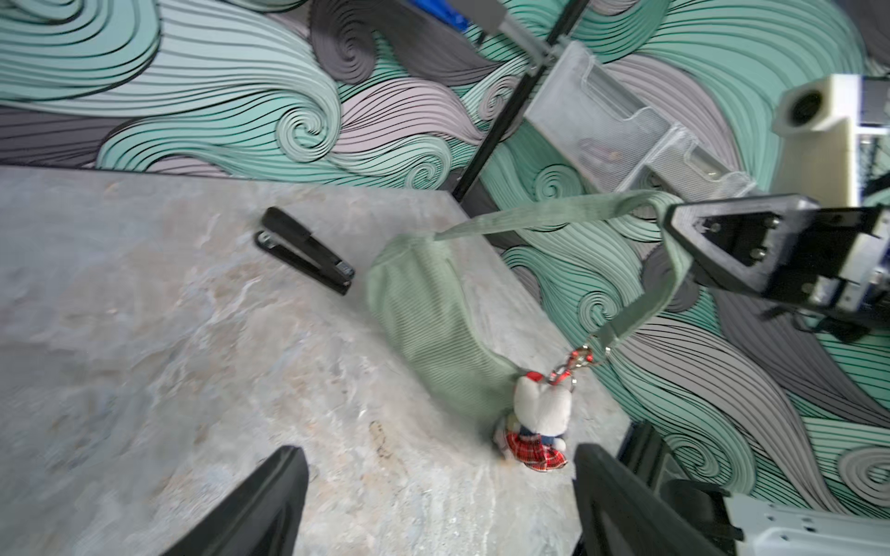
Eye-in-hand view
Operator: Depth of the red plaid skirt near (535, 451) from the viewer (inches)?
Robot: 15.0in
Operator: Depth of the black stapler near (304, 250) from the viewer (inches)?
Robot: 17.9in
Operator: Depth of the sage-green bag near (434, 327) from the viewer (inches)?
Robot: 16.2in
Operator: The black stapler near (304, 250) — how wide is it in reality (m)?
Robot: 0.056m
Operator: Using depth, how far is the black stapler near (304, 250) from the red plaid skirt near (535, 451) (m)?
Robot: 0.400m
